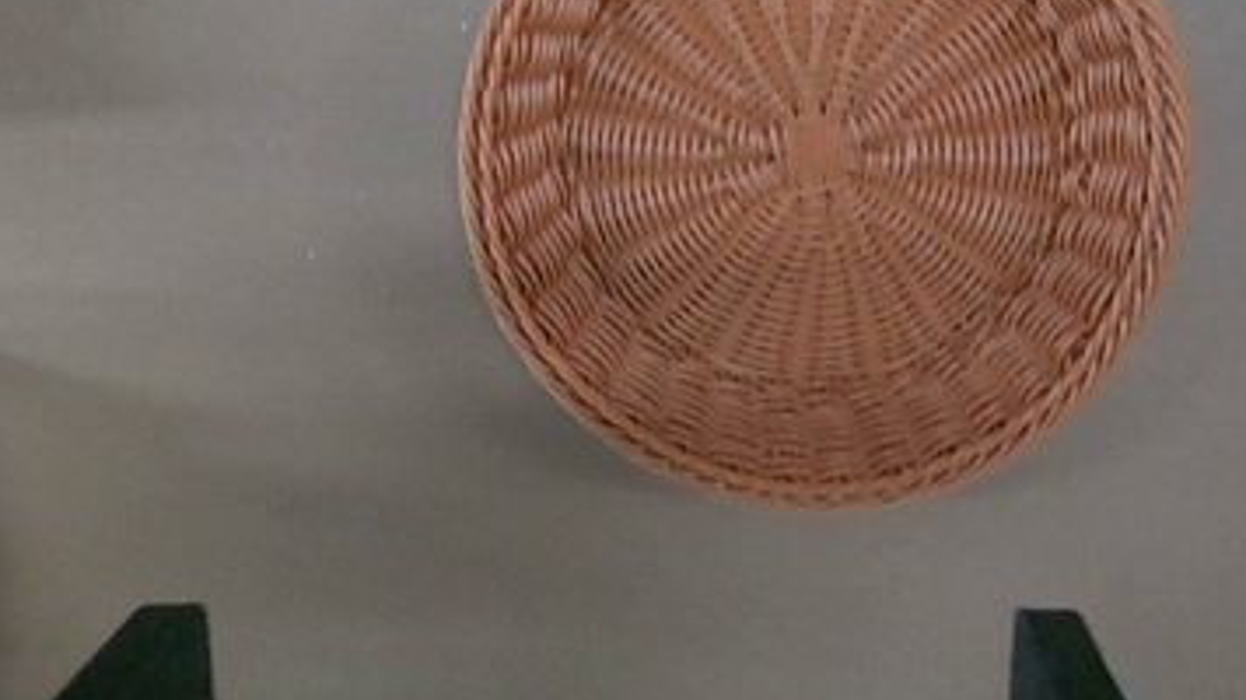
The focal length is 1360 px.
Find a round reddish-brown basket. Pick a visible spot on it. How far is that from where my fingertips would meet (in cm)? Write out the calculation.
Where the fingertips would meet: pixel (622, 628), depth: about 16.3 cm
Round reddish-brown basket: pixel (827, 138), depth: about 58.4 cm
Ahead = object depth - fingertip depth = 58.4 - 16.3 = 42.1 cm
Right of the fingertips: about 5.7 cm
Down from the fingertips: about -7.6 cm
Straight-line distance = sqrt(ahead^2 + right^2 + down^2) = sqrt(42.1^2 + 5.7^2 + (-7.6)^2) = 43.2 cm
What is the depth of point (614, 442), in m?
0.566
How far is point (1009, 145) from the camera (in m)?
0.585
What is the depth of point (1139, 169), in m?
0.550
